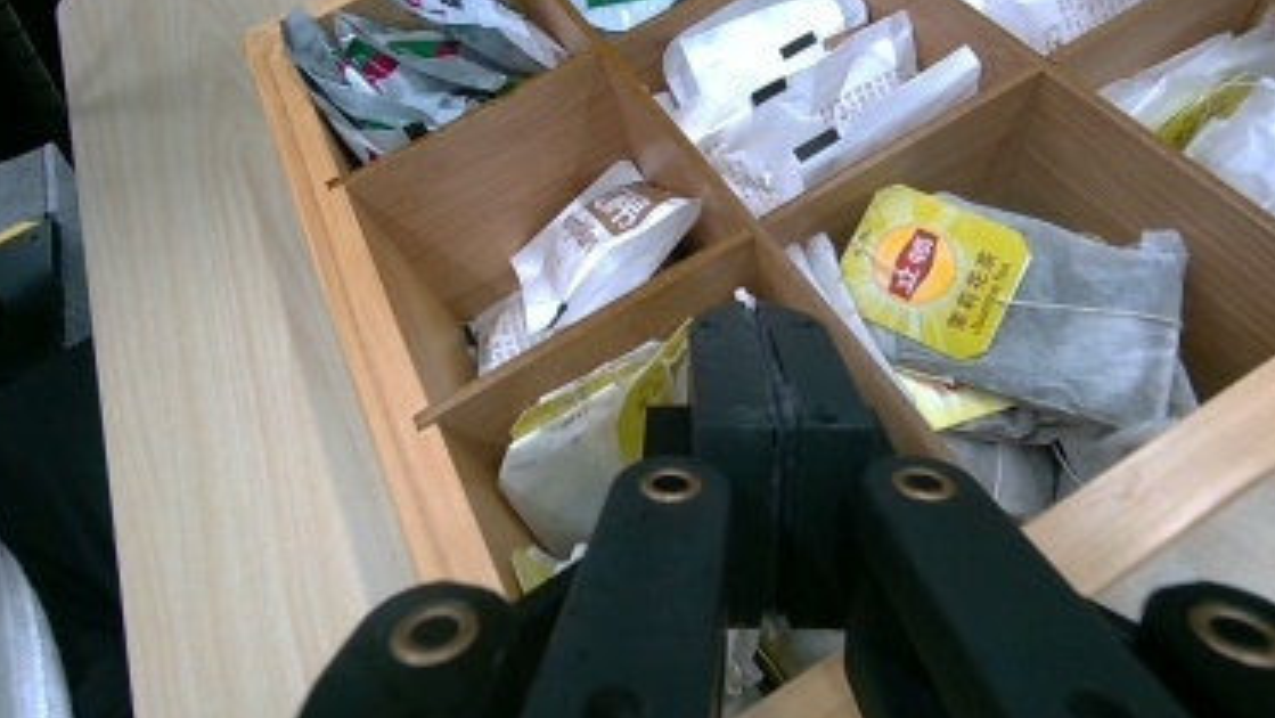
Prompt: Would you mind estimating how wide the yellow tag near 934,261 is? (in mm) No need to be exact. Digits only.
Response: 30

Prompt: i need the depth for the yellow tag near 934,261
(in mm) No need to be exact. Digits only.
Response: 143

